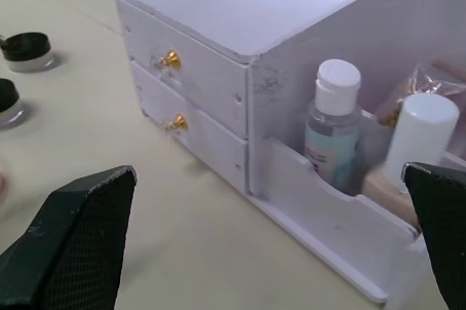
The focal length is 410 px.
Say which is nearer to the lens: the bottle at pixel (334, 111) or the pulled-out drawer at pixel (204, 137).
bottle
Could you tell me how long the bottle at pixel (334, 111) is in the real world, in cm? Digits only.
7.1
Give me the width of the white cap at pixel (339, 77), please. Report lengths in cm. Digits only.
2.3
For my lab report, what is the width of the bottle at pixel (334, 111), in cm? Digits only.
3.0
